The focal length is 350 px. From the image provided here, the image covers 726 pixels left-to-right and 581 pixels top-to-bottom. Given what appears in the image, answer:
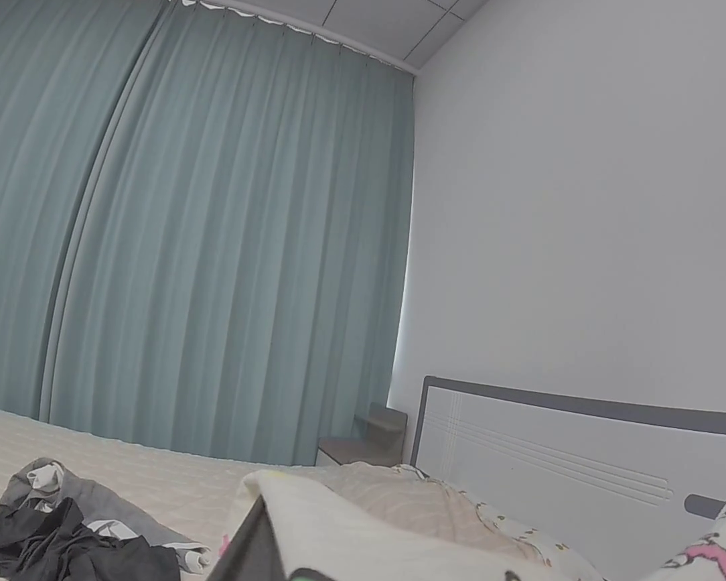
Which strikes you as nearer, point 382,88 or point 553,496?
point 553,496

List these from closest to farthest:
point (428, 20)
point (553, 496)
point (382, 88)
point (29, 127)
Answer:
point (553, 496) < point (29, 127) < point (428, 20) < point (382, 88)

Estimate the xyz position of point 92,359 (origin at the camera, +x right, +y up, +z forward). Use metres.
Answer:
(-1.174, -0.299, 1.208)

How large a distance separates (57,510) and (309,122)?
2022 millimetres

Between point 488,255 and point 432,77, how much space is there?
1.43 m

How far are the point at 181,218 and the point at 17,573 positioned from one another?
1.50m

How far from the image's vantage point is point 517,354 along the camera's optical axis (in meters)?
1.18

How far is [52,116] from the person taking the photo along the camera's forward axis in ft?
3.92

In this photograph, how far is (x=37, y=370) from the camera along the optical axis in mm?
1070

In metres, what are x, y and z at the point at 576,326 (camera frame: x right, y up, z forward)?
(0.651, -0.099, 0.991)

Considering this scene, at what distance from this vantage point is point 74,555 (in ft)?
1.11

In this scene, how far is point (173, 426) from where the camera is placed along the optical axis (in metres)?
1.35

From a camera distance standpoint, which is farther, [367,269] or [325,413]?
[367,269]

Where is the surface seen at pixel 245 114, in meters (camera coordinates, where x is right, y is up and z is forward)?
(-0.605, 0.966, 1.702)

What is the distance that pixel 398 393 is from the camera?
5.959 feet

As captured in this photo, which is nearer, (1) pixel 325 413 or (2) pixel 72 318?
(2) pixel 72 318

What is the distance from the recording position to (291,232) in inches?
68.63

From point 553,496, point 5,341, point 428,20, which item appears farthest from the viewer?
point 428,20

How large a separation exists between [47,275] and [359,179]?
5.576 feet

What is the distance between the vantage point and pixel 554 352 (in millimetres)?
1040

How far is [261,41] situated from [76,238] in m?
1.59

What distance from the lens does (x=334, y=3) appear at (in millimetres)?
1763

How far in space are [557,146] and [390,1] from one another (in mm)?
1408
